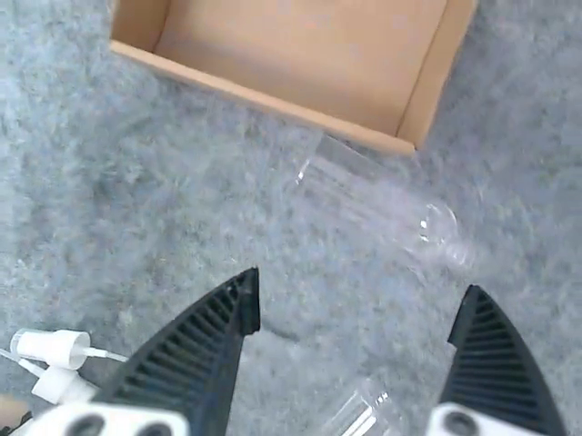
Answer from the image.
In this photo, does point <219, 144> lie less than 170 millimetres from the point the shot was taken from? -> No.
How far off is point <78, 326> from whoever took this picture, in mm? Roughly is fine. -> 267 millimetres, roughly.
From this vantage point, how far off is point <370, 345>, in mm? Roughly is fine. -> Its depth is about 269 millimetres.
